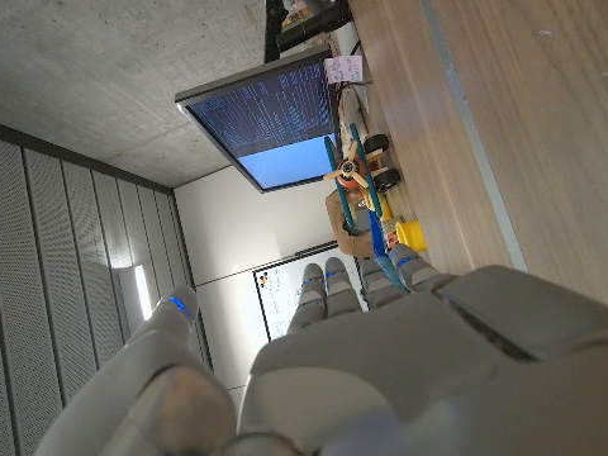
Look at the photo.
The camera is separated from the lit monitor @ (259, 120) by 766 millimeters.
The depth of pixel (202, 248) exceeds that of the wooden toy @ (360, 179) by 1738 millimeters.
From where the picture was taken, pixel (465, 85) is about 262 millimeters away.
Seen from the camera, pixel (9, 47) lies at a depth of 970 millimeters.
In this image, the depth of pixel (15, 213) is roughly 1191 millimeters.
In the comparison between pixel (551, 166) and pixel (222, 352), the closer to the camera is pixel (551, 166).
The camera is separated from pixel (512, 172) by 233 millimeters.
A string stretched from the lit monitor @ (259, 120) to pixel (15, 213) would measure 1307 millimeters.
